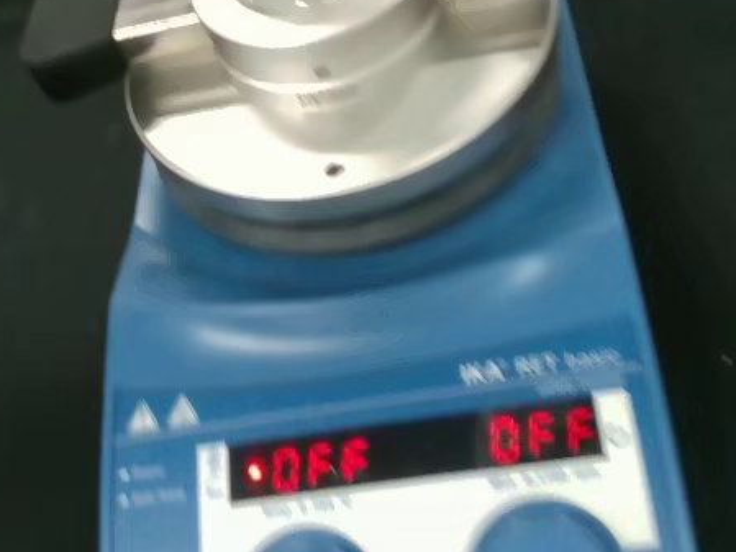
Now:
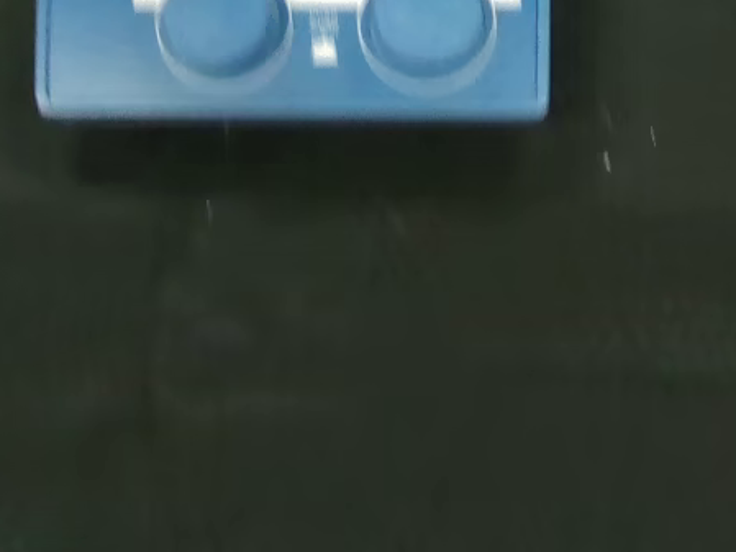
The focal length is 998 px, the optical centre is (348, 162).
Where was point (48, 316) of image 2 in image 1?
out of view
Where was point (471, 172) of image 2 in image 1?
out of view
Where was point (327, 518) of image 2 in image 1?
out of view
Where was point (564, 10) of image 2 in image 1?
[712, 514]
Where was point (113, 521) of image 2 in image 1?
out of view
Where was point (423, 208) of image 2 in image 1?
out of view
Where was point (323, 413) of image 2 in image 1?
out of view
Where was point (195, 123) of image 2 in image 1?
out of view
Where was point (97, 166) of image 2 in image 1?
out of view
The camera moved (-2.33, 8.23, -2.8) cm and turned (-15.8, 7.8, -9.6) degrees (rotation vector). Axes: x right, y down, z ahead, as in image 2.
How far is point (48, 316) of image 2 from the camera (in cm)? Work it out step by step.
Same point in image 1: out of view, so can't triangulate
Depth ≈ 30.5 cm
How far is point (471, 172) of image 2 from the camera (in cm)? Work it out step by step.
Same point in image 1: out of view, so can't triangulate
Depth ≈ 32.1 cm
